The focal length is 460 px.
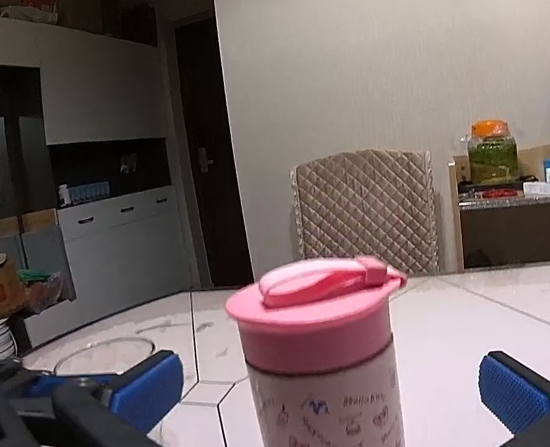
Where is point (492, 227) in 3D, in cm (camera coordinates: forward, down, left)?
(126.5, 0.8, -64.3)

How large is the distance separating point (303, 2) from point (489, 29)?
0.619m

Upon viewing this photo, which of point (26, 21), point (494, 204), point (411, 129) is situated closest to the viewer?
point (494, 204)

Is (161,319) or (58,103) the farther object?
(58,103)

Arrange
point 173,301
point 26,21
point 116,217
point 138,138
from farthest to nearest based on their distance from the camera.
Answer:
point 138,138
point 116,217
point 26,21
point 173,301

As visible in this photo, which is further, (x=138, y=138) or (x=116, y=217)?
(x=138, y=138)

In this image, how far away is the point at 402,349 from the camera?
1.489 ft

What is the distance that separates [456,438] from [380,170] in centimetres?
108.7

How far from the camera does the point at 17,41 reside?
200.0cm

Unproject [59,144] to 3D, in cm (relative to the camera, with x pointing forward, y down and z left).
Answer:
(233.1, -44.2, 119.5)

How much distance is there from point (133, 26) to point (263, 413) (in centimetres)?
326.8

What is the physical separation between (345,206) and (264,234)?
1.276 ft

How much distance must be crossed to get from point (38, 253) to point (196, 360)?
2.199 metres

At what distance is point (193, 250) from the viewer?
11.090ft

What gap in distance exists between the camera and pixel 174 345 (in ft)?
1.905

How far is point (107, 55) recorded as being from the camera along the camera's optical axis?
8.704 ft

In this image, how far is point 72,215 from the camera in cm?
236.6

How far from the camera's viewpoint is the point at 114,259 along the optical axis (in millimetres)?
2628

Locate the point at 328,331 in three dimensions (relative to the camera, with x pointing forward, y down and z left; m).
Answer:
(0.206, 0.049, -0.024)

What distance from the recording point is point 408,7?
1.316 meters

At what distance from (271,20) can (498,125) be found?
0.837 meters

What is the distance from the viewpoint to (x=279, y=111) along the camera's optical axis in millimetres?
1536

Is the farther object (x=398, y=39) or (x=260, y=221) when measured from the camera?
(x=260, y=221)
